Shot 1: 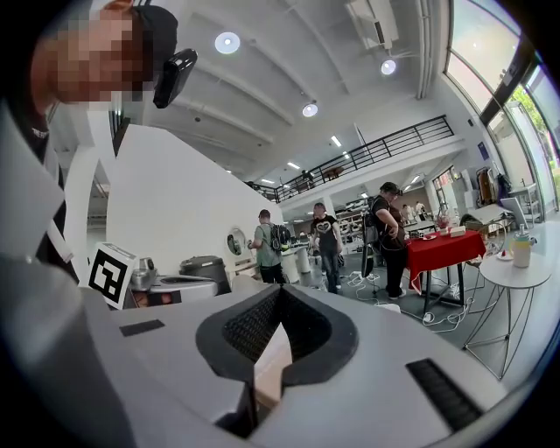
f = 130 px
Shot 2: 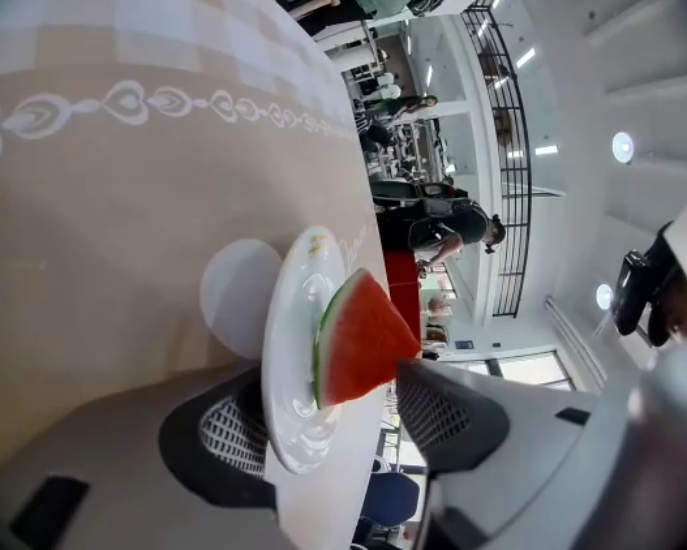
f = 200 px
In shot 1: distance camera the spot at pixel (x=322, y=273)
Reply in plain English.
In camera coordinates, the spot at pixel (x=322, y=273) has a depth of 3.13 meters.
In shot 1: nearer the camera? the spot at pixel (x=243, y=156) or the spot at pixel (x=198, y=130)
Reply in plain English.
In the comparison between the spot at pixel (x=243, y=156) and the spot at pixel (x=198, y=130), the closer to the camera is the spot at pixel (x=198, y=130).
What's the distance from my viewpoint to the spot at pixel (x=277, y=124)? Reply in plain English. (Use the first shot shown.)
From where the picture was taken, the spot at pixel (x=277, y=124) is about 5.10 meters away.
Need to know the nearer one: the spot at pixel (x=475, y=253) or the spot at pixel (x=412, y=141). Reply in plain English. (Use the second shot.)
Of the spot at pixel (x=475, y=253) and the spot at pixel (x=412, y=141), the camera is closer to the spot at pixel (x=412, y=141).
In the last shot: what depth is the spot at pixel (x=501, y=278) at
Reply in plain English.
The spot at pixel (x=501, y=278) has a depth from the camera of 3.94 meters.
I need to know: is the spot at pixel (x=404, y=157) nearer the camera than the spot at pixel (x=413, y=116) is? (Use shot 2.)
no
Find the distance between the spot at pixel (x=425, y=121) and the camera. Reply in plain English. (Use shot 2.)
The distance from the camera to the spot at pixel (x=425, y=121) is 3.19 meters.
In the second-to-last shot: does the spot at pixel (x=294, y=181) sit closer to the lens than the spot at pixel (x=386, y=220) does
no
